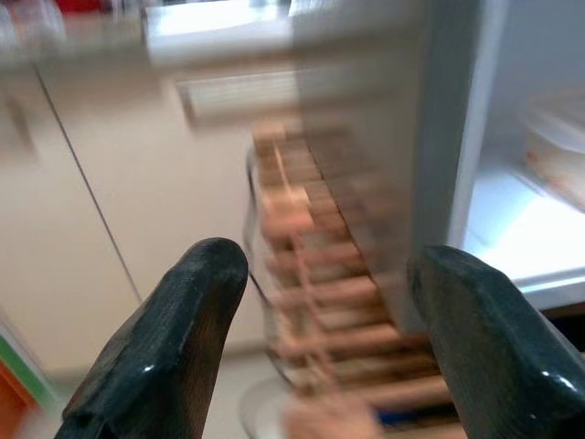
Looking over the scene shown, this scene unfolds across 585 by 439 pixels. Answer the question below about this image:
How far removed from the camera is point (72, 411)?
55 millimetres

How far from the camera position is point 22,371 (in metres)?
0.850

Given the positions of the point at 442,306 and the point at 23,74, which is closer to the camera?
the point at 442,306

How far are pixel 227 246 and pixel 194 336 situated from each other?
0.032 m

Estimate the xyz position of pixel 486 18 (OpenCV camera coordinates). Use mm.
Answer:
(74, -79, 144)

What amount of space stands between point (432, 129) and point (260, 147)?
1.285 feet

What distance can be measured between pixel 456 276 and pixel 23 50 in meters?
0.630

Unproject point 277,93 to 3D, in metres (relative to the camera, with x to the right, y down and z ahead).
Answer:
(-0.032, -0.198, 0.577)

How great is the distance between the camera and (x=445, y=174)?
18.4cm

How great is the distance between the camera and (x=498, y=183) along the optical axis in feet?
1.083

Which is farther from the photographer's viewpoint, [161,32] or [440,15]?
[161,32]

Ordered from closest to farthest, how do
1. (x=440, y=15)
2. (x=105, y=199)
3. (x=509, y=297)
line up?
(x=509, y=297) < (x=440, y=15) < (x=105, y=199)

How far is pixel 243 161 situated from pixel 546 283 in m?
0.488

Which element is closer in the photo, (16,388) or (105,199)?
(105,199)

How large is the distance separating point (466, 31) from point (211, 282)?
140 mm

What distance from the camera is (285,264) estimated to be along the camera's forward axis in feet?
1.109

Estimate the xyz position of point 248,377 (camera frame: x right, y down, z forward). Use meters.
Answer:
(-0.122, 0.388, 0.906)

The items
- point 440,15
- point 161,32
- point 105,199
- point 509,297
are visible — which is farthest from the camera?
point 105,199

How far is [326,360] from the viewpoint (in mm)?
258

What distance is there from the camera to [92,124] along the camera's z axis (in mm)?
572

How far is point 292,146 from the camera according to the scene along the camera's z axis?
1.697ft

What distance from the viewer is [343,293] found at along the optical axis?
11.64 inches

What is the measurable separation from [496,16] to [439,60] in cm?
2.7
